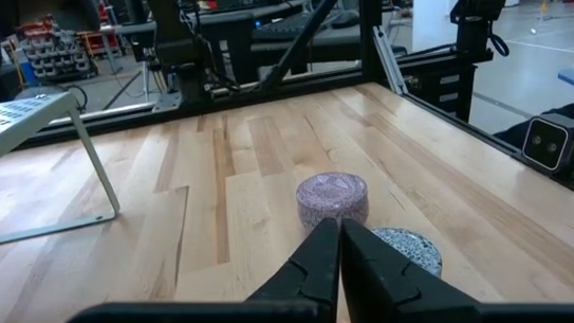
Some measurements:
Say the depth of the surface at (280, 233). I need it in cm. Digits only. 31.5
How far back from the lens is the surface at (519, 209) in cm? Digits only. 29.0
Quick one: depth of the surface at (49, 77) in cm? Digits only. 386.4
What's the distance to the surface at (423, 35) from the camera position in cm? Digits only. 324.1
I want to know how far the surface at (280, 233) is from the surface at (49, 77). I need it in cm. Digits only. 448.3
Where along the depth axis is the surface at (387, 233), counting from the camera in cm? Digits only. 23.2
